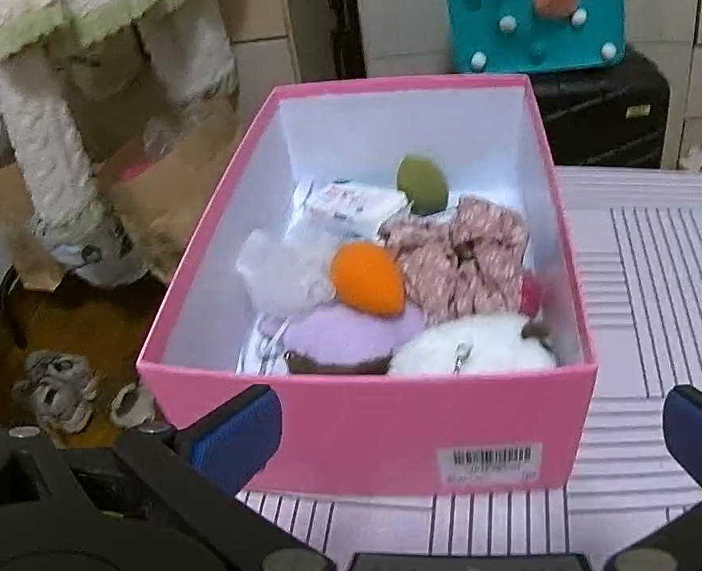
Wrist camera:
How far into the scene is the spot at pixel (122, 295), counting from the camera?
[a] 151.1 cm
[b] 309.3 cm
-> a
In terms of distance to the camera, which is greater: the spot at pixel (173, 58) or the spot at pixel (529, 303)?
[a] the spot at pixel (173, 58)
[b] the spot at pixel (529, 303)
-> a
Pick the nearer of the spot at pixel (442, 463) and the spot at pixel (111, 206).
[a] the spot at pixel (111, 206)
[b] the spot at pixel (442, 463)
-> b
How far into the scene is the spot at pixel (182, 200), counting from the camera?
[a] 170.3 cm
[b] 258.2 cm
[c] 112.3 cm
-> c
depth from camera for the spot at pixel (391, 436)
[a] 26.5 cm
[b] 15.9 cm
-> a
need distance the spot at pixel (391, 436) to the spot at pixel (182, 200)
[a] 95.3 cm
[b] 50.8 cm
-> a
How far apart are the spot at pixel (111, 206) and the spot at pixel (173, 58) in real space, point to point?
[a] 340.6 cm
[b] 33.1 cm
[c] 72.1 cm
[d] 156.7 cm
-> b
